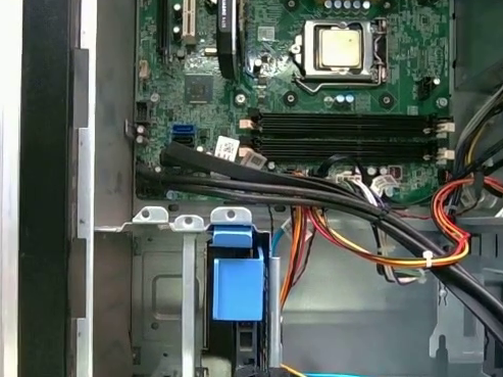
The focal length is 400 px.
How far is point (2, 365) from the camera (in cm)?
32.9
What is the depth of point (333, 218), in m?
0.331
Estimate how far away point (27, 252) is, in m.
0.155
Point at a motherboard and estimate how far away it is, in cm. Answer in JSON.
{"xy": [273, 72], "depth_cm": 31.6}
